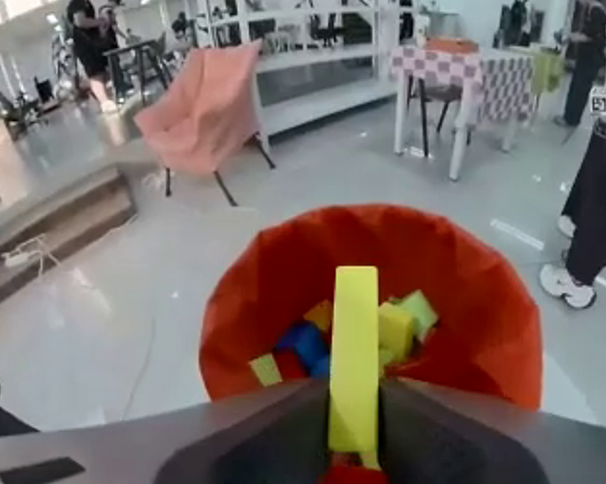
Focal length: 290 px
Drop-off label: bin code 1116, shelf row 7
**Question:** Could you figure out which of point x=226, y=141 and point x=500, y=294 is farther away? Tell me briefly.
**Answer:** Point x=226, y=141 is the farther one.

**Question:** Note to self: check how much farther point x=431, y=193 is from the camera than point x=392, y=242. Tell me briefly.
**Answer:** 135.3 cm behind.

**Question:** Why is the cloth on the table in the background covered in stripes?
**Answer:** It's checkered, not striped.

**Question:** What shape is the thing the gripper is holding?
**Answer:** It is a long, narrow rectangular block.

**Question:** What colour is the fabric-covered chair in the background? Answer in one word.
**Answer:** Pink

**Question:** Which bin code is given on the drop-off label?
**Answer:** Bin code 1116

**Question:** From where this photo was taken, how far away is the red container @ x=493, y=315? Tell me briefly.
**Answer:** 15.1 cm from the camera.

